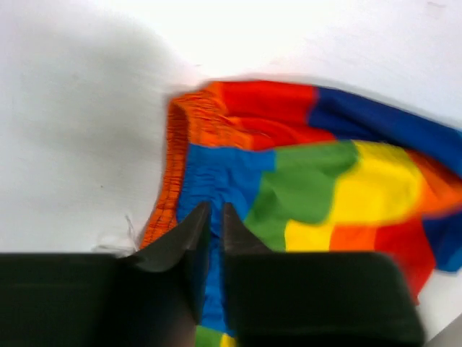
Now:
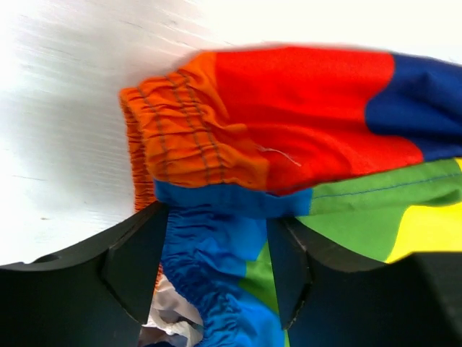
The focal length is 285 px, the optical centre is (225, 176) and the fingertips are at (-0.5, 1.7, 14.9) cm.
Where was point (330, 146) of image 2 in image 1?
[285, 130]
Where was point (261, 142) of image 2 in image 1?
[248, 127]
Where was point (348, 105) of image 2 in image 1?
[294, 112]
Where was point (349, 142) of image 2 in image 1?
[295, 129]
